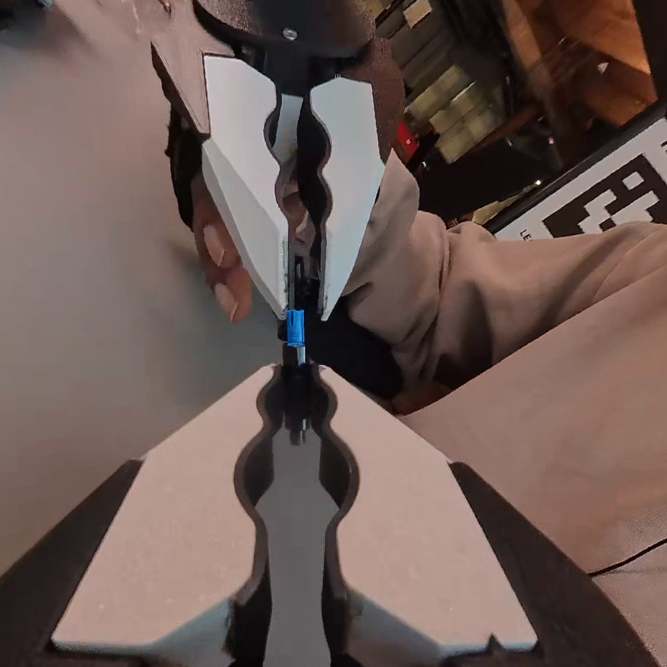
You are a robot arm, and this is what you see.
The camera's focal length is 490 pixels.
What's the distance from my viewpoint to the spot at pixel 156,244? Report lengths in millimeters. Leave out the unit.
269
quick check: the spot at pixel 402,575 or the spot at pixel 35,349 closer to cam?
spot at pixel 402,575
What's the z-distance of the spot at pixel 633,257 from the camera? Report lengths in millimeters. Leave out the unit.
374
